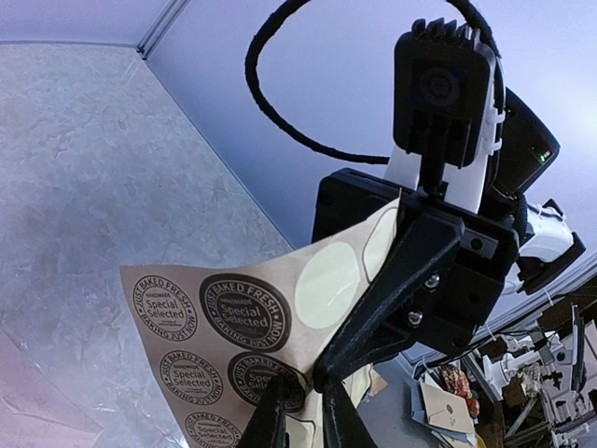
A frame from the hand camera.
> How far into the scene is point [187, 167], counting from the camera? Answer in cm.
The camera is 54.0 centimetres from point [187, 167].
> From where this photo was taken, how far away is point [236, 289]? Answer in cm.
Roughly 8.0 centimetres from the viewpoint.
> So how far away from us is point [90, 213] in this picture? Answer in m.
0.347 metres.
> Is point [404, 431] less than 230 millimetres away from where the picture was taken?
no
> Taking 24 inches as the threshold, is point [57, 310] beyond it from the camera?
no
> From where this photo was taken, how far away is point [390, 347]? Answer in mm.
That's 126 millimetres.
